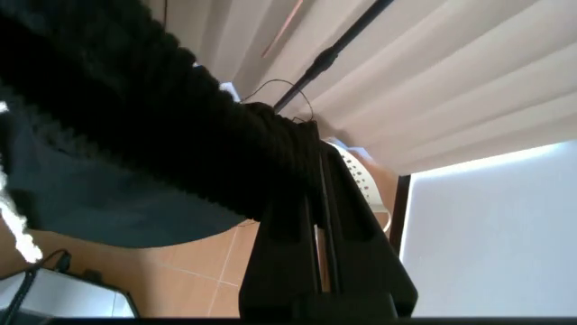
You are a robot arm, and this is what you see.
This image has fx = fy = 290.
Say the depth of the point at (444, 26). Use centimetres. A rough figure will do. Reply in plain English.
The point at (444, 26) has a depth from the camera of 77cm.
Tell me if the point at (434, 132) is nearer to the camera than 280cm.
Yes.
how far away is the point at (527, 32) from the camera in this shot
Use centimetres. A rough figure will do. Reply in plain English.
The point at (527, 32) lies at roughly 72cm from the camera.
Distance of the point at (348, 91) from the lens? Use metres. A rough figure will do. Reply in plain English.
Seen from the camera, the point at (348, 91) lies at a depth of 1.16m.
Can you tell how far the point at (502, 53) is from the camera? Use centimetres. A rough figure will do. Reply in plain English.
The camera sees the point at (502, 53) at a depth of 79cm.
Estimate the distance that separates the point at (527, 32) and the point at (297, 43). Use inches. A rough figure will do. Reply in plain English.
Measured point to point, the point at (527, 32) and the point at (297, 43) are 25in apart.
